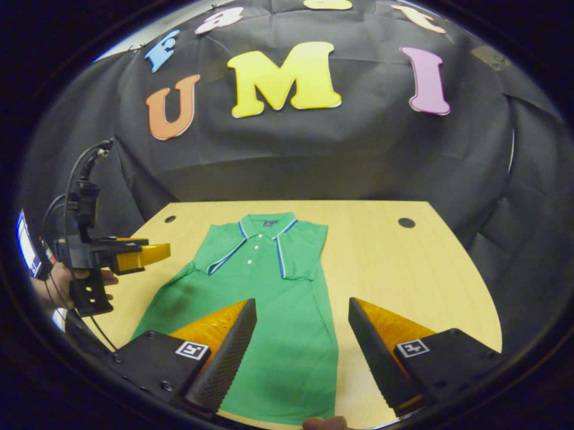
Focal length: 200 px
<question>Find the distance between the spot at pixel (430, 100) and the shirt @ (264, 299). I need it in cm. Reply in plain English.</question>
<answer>As the crow flies, the spot at pixel (430, 100) to the shirt @ (264, 299) is 74.9 centimetres.</answer>
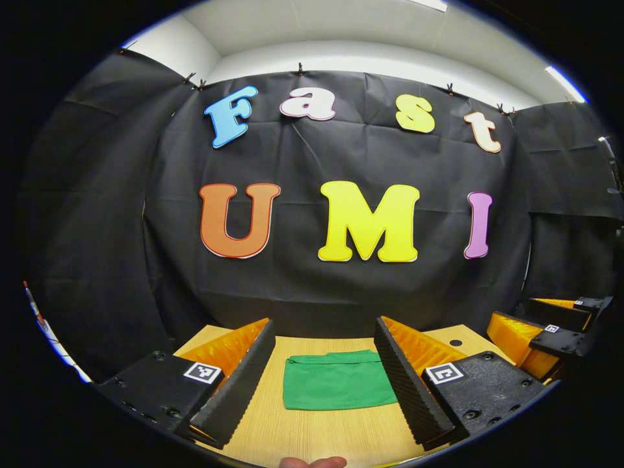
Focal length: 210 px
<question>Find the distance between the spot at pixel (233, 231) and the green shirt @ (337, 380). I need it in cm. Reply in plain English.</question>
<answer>As the crow flies, the spot at pixel (233, 231) to the green shirt @ (337, 380) is 62.2 centimetres.</answer>
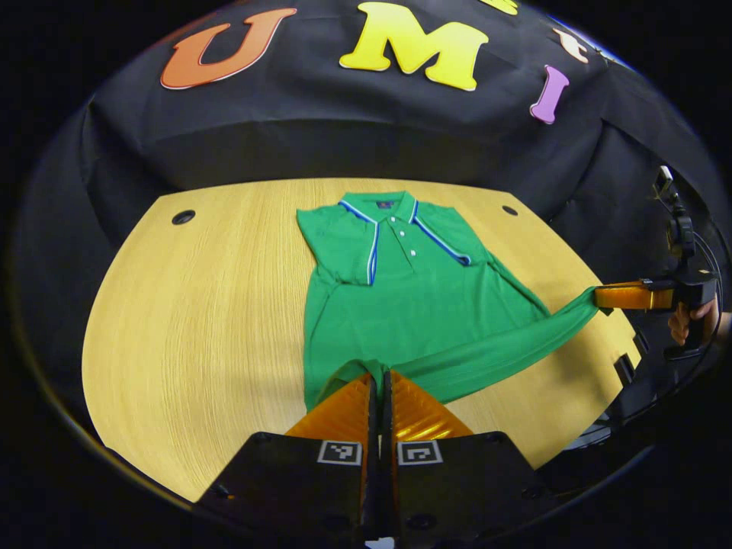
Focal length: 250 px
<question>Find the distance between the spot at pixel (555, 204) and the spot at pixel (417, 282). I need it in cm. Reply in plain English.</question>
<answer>As the crow flies, the spot at pixel (555, 204) to the spot at pixel (417, 282) is 85.2 centimetres.</answer>
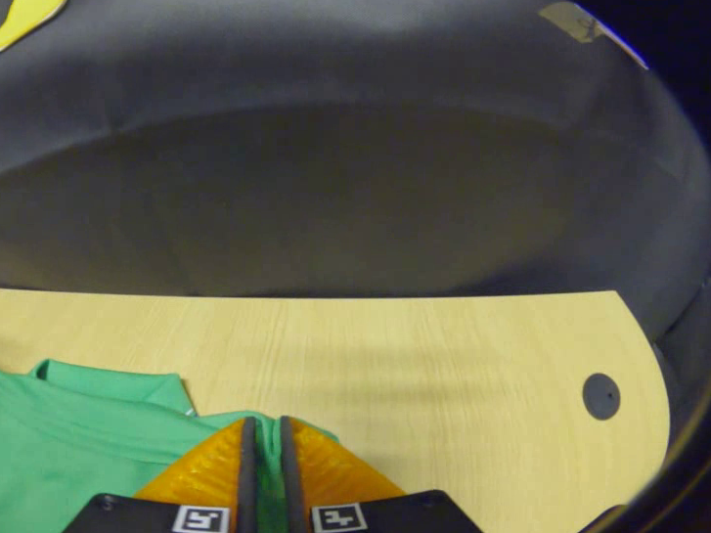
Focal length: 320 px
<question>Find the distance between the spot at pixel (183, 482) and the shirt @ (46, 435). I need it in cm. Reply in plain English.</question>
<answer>As the crow flies, the spot at pixel (183, 482) to the shirt @ (46, 435) is 16.7 centimetres.</answer>
